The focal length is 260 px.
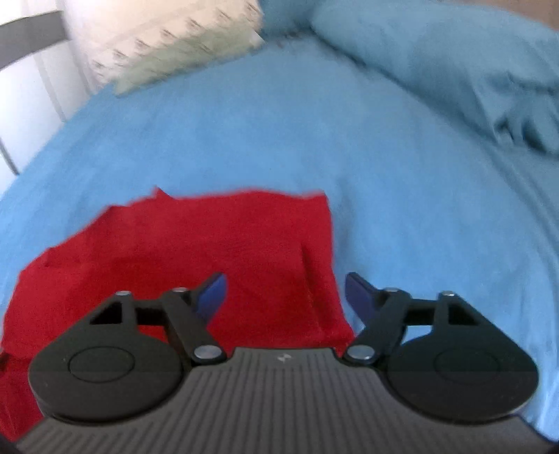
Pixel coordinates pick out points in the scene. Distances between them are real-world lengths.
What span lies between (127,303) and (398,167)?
11.56 inches

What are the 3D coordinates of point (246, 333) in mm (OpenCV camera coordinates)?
(-25, 70, 157)

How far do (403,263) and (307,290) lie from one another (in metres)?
0.091

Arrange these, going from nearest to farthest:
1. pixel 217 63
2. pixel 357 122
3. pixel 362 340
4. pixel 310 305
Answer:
1. pixel 362 340
2. pixel 310 305
3. pixel 357 122
4. pixel 217 63

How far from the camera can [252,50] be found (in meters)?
0.829

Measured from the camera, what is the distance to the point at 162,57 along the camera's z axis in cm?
81.6

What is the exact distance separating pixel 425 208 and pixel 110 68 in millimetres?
1576

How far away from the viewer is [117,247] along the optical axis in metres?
0.212

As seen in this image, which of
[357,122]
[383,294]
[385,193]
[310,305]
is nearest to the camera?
[383,294]

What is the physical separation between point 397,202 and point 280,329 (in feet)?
0.571

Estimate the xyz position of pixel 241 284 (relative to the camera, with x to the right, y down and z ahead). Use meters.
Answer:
(-0.031, 0.041, 0.179)

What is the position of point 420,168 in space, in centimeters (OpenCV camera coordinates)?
(16.0, -6.8, 27.2)

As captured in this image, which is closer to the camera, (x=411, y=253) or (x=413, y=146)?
(x=411, y=253)

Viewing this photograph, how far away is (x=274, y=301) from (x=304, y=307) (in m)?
0.020

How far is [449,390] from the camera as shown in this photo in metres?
0.040

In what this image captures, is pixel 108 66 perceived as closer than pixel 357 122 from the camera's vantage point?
No

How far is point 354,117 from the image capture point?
375 mm

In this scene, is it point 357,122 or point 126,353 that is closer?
point 126,353

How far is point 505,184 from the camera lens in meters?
0.225

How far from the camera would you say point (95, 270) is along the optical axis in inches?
7.81

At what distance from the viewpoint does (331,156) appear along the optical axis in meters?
0.319

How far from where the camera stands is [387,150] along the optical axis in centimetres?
30.3

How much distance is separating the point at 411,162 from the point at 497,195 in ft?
0.377
